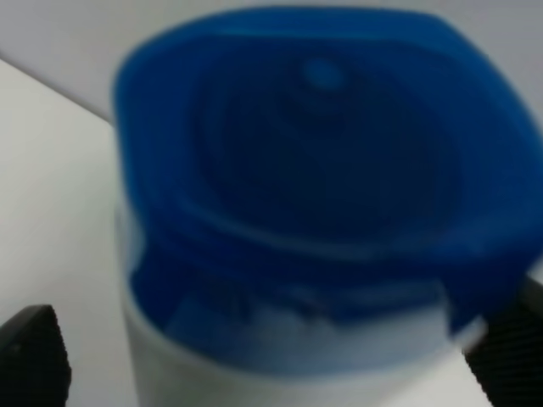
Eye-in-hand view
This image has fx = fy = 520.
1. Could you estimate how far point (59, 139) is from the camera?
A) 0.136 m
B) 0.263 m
B
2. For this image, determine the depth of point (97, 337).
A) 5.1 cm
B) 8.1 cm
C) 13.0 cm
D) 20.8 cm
D
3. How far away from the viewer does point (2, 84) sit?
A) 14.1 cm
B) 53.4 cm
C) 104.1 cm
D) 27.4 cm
D
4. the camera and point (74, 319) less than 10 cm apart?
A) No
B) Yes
A
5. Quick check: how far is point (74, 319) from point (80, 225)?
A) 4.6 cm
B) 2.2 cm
A
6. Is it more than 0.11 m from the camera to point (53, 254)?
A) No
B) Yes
B
